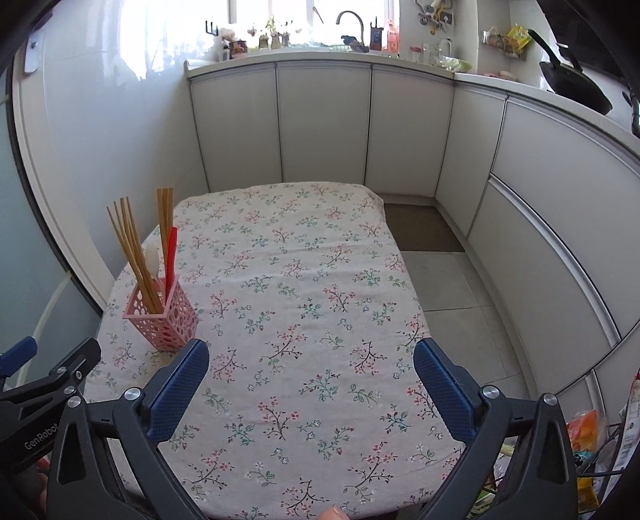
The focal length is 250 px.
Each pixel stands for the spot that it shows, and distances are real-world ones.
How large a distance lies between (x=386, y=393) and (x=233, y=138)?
113.8 centimetres

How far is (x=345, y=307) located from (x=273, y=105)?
933mm

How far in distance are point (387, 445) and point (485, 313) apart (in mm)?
744

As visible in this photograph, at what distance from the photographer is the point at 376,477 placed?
0.209 metres

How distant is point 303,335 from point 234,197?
48.7cm

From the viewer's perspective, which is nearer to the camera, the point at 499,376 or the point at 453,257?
the point at 499,376

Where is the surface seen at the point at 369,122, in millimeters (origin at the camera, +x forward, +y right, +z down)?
(923, 253, -654)

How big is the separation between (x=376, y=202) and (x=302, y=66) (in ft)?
2.254

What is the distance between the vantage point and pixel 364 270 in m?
0.451

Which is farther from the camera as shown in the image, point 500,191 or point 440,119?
point 440,119

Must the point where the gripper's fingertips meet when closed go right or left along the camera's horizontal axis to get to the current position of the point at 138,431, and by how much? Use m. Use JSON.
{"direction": "left", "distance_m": 0.051}

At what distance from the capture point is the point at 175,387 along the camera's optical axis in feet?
0.245

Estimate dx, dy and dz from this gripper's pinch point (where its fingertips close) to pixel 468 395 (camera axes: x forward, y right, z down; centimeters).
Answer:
(-6.7, 5.1, 0.6)

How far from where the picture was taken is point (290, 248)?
508 millimetres

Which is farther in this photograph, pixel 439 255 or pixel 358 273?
pixel 439 255

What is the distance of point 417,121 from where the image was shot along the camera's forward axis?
2.941 ft

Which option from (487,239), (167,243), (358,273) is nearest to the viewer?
(167,243)

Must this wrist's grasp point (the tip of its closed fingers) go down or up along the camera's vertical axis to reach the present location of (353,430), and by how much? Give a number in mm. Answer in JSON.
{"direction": "down", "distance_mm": 164}

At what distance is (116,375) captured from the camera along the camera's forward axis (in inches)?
11.12

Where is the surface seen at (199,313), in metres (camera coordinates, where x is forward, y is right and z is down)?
(0.386, -0.195, 0.073)

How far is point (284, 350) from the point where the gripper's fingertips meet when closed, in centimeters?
23.2

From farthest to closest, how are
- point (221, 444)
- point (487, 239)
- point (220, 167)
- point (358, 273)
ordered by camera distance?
1. point (220, 167)
2. point (487, 239)
3. point (358, 273)
4. point (221, 444)

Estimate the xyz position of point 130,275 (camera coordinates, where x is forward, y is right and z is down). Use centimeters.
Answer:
(43.2, -40.1, 1.2)

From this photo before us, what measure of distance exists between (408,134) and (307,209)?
2.419 feet

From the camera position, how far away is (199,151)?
1.006 m

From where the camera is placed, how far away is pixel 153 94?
1.834 ft

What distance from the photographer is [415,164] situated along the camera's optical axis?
1.052 meters
